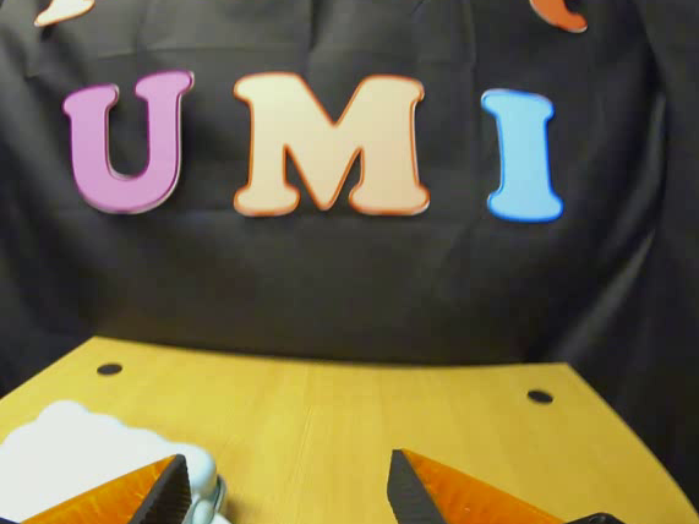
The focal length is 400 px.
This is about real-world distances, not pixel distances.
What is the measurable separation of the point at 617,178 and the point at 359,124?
20.00 inches

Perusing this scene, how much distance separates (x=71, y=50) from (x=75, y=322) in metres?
0.692

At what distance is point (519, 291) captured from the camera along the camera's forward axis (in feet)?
2.254

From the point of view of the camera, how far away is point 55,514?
0.062m

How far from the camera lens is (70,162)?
1.985 ft

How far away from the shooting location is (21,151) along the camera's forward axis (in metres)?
0.588

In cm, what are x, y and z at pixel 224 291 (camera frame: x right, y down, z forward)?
(-23.1, 6.2, 69.8)

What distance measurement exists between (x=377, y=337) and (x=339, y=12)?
655mm

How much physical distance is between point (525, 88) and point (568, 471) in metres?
0.706

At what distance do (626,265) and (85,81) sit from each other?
112.4 centimetres

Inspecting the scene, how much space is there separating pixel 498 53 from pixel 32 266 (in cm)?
106.7

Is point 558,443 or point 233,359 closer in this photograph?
point 558,443

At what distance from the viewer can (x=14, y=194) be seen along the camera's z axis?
62.0 cm

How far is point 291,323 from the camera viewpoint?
719mm

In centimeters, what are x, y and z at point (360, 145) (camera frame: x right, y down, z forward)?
(2.2, -21.2, 60.1)

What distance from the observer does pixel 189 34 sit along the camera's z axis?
1.717 ft

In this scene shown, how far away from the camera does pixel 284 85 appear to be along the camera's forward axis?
22.05 inches

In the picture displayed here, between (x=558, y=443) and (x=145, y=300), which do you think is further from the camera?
(x=145, y=300)

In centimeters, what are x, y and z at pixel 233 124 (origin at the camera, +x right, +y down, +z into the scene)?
(-18.2, -26.1, 58.8)

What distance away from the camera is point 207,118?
58.4 centimetres
